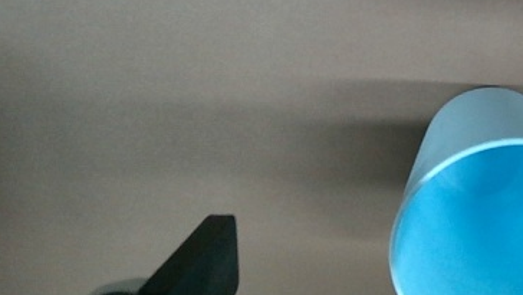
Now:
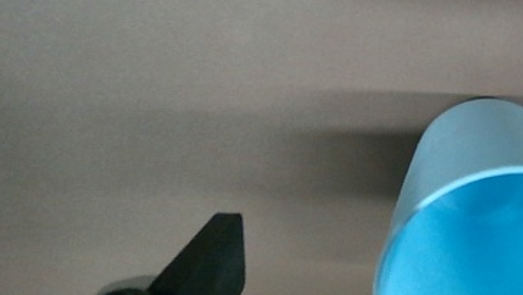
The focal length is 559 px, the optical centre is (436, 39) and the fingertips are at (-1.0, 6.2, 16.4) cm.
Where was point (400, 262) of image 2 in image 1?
[412, 229]
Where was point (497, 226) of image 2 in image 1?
[500, 205]
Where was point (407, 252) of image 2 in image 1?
[418, 222]
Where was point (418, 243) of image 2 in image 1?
[428, 217]
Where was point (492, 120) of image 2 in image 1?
[495, 104]
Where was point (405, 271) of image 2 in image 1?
[417, 237]
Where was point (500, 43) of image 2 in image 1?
[503, 37]
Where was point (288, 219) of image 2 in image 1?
[306, 198]
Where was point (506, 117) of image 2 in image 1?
[509, 104]
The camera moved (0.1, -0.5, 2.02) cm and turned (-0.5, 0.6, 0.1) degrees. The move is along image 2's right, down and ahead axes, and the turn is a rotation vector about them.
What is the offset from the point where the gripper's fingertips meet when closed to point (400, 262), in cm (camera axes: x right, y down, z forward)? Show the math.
Same point in image 1: (412, 229)
Lens distortion: small
Without the rotation = (412, 229) rotated by (0.5, -0.6, -0.1) degrees = (407, 224)
Shift in y = 224 - 262 = -38 px
Pixels from centre = 224 - 39 = 185 px
Depth = (focal length * move down - pixels from centre * move ahead) / shift = (559 * (-0.5) - 185 * 2.02) / (-38) = (-279.5 - 373.7) / (-38) = -653.2 / (-38) = 17.2 cm
Right of the camera = (x - centre x) * depth / focal length = (400 - 436) * 17.2 / 559 = -1.1 cm
Down from the camera = (y - centre y) * depth / focal length = (262 - 39) * 17.2 / 559 = 6.9 cm
From the fingertips = (right, down, depth) - fingertips = (-1.1, 6.9, 17.2) - (-1.0, 6.2, 16.4) = (-0.1, 0.7, 0.8) cm
Would the fingertips close on that exact spot? maybe
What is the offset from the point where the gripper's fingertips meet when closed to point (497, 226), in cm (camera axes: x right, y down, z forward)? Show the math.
Same point in image 1: (500, 205)
Lens distortion: small
Without the rotation = (500, 205) rotated by (0.5, -0.6, -0.1) degrees = (494, 199)
Shift in y = 199 - 226 = -27 px
Pixels from centre = 199 - 39 = 160 px
Depth = (focal length * move down - pixels from centre * move ahead) / shift = (559 * (-0.5) - 160 * 2.02) / (-27) = (-279.5 - 323.2) / (-27) = -602.7 / (-27) = 22.3 cm
Right of the camera = (x - centre x) * depth / focal length = (497 - 436) * 22.3 / 559 = 2.4 cm
Down from the camera = (y - centre y) * depth / focal length = (226 - 39) * 22.3 / 559 = 7.5 cm
From the fingertips = (right, down, depth) - fingertips = (2.4, 7.5, 22.3) - (-1.0, 6.2, 16.4) = (3.4, 1.3, 5.9) cm
Would the fingertips close on that exact spot? no
